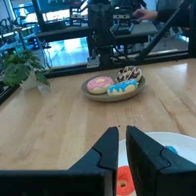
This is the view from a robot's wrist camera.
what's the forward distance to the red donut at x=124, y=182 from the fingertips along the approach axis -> The gripper's remaining advance to be level with the red donut at x=124, y=182 is 0.08 m.
